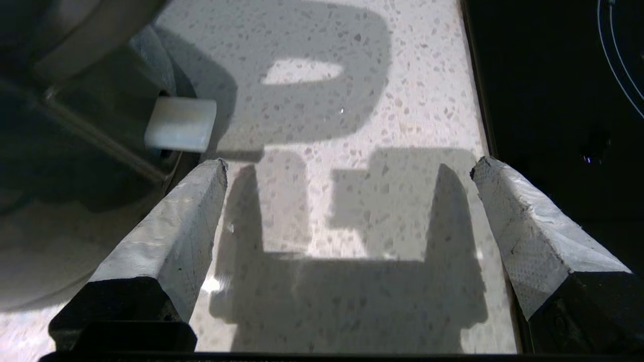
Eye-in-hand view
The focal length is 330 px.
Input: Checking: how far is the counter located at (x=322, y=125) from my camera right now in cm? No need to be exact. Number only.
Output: 15
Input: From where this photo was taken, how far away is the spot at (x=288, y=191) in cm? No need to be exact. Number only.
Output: 14
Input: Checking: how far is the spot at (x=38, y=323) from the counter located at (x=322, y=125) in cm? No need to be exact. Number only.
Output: 14
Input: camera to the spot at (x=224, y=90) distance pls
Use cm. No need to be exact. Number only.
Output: 16
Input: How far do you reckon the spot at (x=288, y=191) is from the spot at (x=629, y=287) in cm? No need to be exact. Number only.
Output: 11
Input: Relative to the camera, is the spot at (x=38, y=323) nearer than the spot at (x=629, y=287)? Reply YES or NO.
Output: NO
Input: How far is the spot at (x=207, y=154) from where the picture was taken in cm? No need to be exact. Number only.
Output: 15
